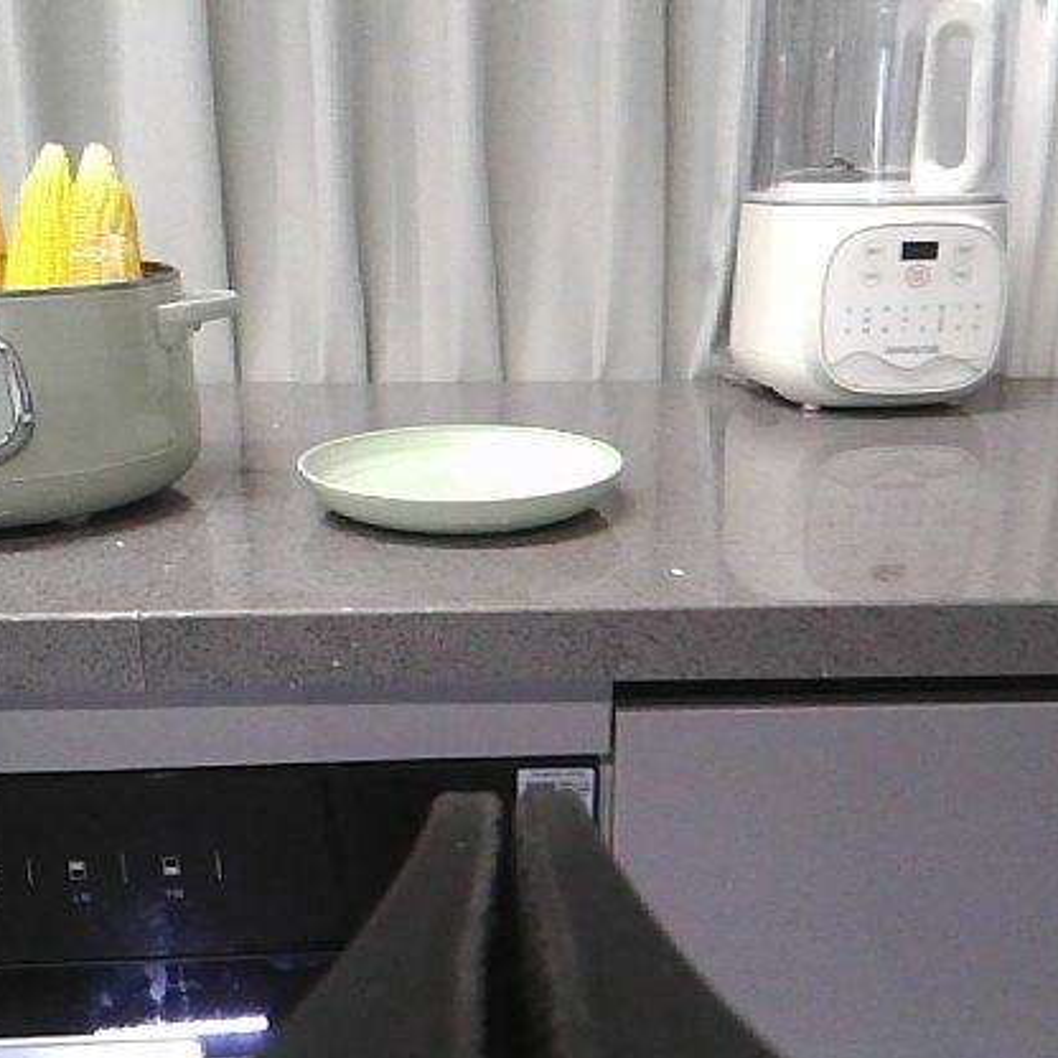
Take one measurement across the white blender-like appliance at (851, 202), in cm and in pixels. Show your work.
Real size ~ 20.4 cm
Edge pixels: (746, 200), (1005, 205)
Size in the image = sqrt((1005 - 746)**2 + (205 - 200)**2) = 259 px
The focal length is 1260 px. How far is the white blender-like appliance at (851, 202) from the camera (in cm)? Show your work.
Distance = focal length * real size / size in the image = 1260 * 20.4 / 259 = 99.2 cm
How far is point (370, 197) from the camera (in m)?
1.164
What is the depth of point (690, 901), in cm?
67.5
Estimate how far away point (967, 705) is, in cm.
64.3
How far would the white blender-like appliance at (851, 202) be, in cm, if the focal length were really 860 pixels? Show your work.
Distance = focal length * real size / size in the image = 860 * 20.4 / 259 = 67.7 cm
